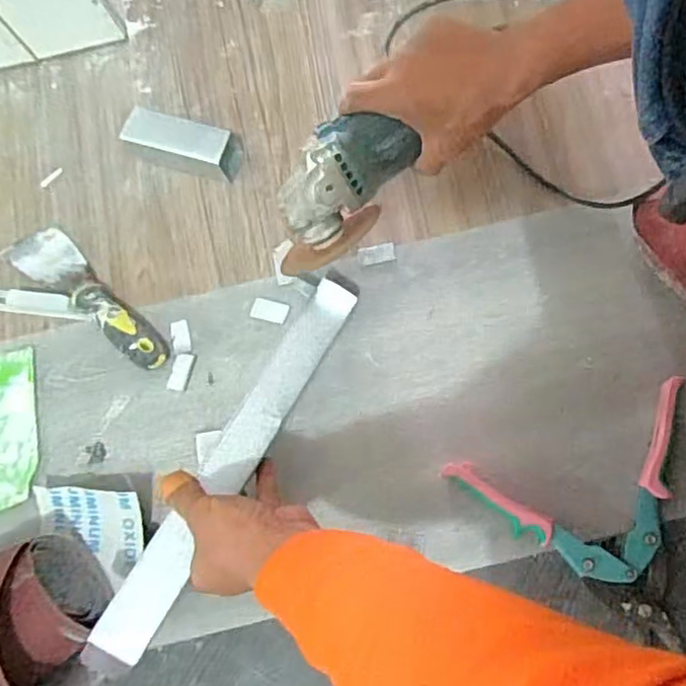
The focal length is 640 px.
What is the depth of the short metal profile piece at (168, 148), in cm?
63.2
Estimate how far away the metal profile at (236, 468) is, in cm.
49.4
